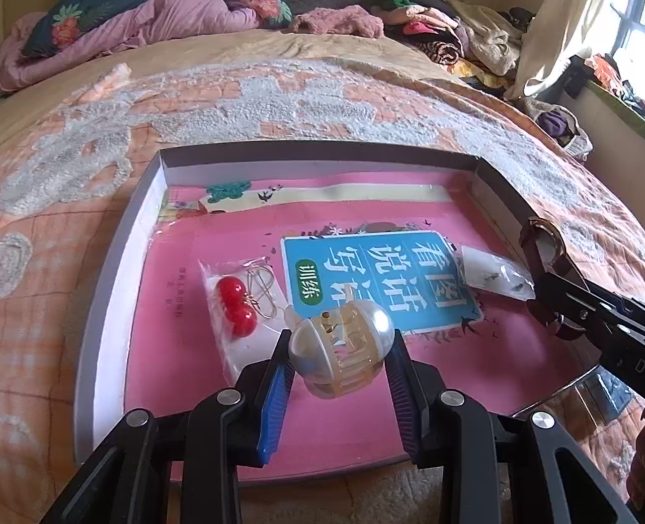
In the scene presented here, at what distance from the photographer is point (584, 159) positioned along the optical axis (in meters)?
0.996

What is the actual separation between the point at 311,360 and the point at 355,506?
0.082 metres

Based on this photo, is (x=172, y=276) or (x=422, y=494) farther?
(x=172, y=276)

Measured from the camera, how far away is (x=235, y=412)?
7.0 cm

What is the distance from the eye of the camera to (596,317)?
110mm

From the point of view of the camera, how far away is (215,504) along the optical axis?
0.041m

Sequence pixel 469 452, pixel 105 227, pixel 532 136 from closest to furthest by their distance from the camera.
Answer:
pixel 469 452 < pixel 105 227 < pixel 532 136

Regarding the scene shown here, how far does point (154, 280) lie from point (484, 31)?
5.900 ft

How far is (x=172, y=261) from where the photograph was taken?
0.185 meters

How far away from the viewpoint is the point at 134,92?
16.33 inches

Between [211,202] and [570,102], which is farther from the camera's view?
[570,102]

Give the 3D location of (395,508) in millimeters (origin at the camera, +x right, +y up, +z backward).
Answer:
(33, -116, -108)

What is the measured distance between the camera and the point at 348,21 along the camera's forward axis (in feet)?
3.472

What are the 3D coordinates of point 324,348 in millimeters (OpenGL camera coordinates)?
(0, -28, -96)

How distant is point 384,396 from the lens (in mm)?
142

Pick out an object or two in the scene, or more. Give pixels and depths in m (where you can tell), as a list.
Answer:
- small clear bag (495, 271)
- shallow grey box (107, 267): 0.137 m

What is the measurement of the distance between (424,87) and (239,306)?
60.3cm

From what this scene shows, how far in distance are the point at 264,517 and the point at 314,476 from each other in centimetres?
4.6
